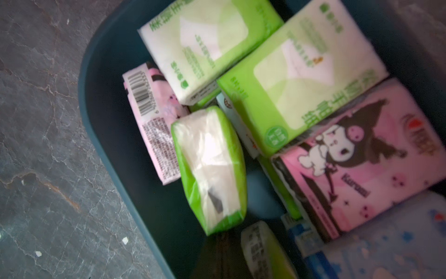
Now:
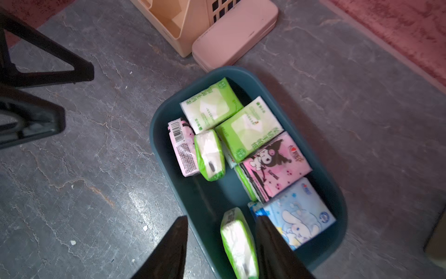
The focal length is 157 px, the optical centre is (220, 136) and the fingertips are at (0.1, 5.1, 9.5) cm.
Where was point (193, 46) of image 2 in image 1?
out of view
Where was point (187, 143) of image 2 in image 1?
[163, 117]
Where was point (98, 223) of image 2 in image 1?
[63, 231]
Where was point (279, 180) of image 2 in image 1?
[369, 199]
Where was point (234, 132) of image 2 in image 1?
[261, 90]
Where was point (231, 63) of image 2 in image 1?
out of view
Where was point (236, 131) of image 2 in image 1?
[267, 86]
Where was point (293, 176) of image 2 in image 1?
[408, 189]
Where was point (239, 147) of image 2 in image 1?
[273, 123]
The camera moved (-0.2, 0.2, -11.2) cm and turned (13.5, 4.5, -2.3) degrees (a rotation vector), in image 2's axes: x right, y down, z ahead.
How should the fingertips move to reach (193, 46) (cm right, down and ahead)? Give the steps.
In image 1: out of view, so can't triangulate
Depth by eye: about 27.1 cm
Right of the camera: about -4.7 cm
Down from the camera: about -14.5 cm
From the fingertips = (right, down, depth) - fingertips = (-4.7, -14.5, 27.1) - (0.1, 5.1, 9.5) = (-4.8, -19.6, 17.6) cm
Between the fingers? no
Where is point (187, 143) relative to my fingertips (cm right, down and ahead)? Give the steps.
In image 1: (163, 117)
Lens distortion: small
Without the rotation = (163, 117) rotated by (-13.5, -4.5, 2.3) degrees = (149, 152)
Shift in x = 149 - 187 = -38 px
Pixels from centre = 149 - 220 = -71 px
Depth = (focal length * move right - pixels from centre * move ahead) / shift = (157 * (-0.2) - (-71) * (-11.2)) / (-38) = (-31.4 - 795.2) / (-38) = -826.6 / (-38) = 21.8 cm
Right of the camera = (x - centre x) * depth / focal length = (187 - 220) * 21.8 / 157 = -4.6 cm
Down from the camera = (y - centre y) * depth / focal length = (143 - 136) * 21.8 / 157 = 1.0 cm
From the fingertips = (right, down, depth) - fingertips = (-4.6, 1.0, 21.8) - (0.1, 5.1, 9.5) = (-4.7, -4.1, 12.3) cm
Between the fingers? no
